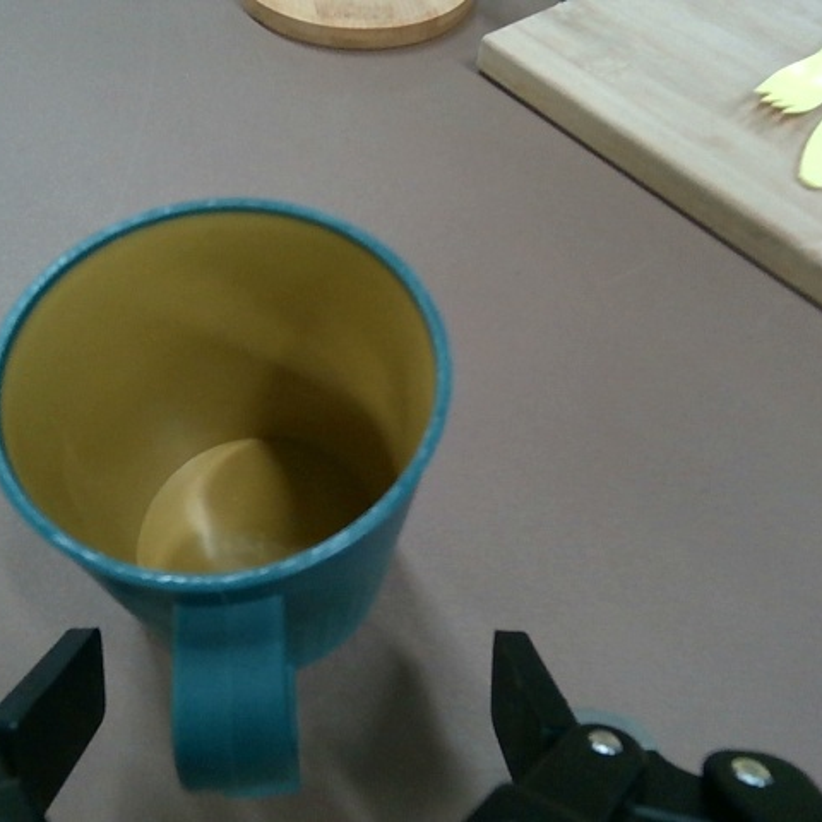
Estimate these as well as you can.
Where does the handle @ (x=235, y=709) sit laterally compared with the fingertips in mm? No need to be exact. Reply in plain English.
Just about 6 mm left.

